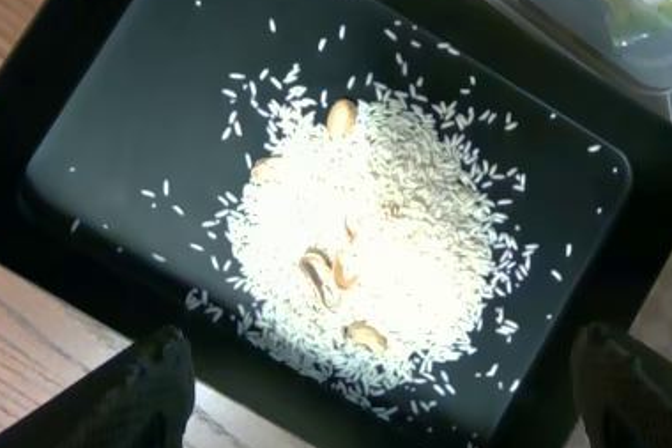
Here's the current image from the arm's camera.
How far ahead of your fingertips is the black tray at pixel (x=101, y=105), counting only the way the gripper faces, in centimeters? 17.3 centimeters.
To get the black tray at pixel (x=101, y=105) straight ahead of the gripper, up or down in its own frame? Down.
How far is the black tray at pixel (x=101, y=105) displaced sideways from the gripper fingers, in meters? 0.126 meters left.
